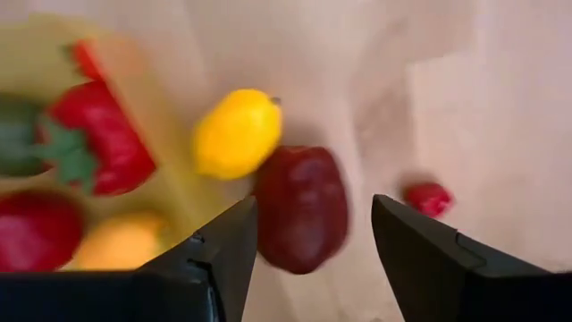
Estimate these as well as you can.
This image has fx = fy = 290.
- is the yellow lemon left of your jaws? Yes or no?
- Yes
- Straight-line from the fingertips, is the dark red fruit at pixel [302, 210] further than 0.17 meters away? Yes or no?
- No
